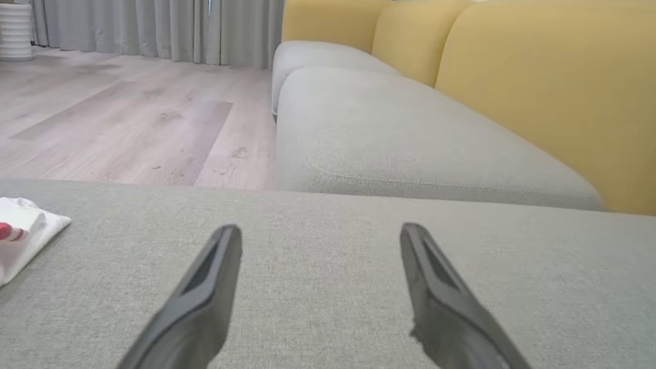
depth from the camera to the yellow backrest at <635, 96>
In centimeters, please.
74 centimeters or so.

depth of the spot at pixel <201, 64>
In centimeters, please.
347 centimeters or so.

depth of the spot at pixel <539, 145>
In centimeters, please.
97 centimeters or so.

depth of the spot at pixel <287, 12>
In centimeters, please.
276 centimeters or so.

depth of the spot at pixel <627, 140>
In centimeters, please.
74 centimeters or so.

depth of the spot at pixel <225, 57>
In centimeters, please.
362 centimeters or so.

